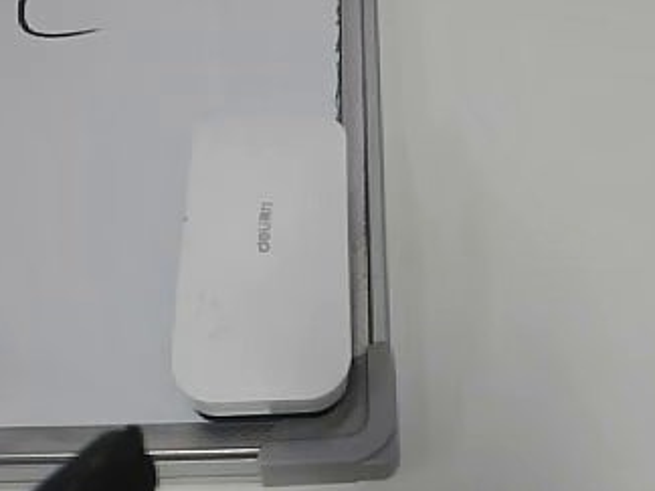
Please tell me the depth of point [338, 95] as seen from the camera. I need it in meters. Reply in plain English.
It's roughly 0.446 meters from the lens.
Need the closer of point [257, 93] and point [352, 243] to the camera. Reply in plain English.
I'd say point [352, 243].
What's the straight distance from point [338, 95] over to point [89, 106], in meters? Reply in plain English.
~0.108 meters
